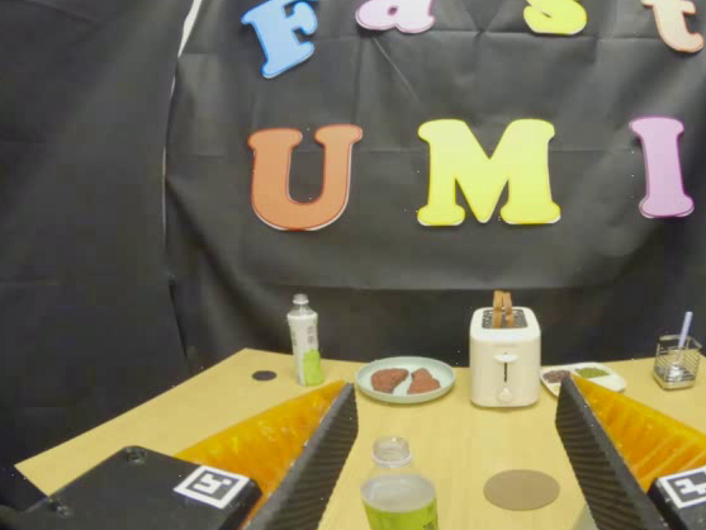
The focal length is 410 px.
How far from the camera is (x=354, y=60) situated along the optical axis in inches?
39.15

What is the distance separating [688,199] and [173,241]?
140.1 centimetres

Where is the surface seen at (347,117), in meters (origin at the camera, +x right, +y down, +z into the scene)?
(-0.028, -0.436, 1.006)

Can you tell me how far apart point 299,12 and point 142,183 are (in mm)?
740

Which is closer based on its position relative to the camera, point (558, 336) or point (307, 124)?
point (558, 336)

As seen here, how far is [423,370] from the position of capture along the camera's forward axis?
0.843 metres

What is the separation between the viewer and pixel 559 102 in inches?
33.77

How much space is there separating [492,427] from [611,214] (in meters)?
0.634

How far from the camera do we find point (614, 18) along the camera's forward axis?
0.770 metres

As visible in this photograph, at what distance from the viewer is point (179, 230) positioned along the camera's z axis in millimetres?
1100

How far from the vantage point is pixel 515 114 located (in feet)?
2.936

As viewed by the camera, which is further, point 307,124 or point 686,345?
point 307,124

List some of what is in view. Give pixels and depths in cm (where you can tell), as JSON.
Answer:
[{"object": "clear glossy plastic bottle", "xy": [401, 519]}, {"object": "coaster", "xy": [521, 490], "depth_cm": 41.6}, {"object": "toaster", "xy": [505, 356], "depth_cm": 65.0}]

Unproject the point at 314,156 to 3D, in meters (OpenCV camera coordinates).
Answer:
(-0.107, -0.316, 1.026)

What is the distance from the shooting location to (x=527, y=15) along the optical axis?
2.774 feet

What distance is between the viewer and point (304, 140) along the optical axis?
1034mm

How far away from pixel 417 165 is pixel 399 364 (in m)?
0.541

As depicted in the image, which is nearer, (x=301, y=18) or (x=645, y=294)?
(x=645, y=294)
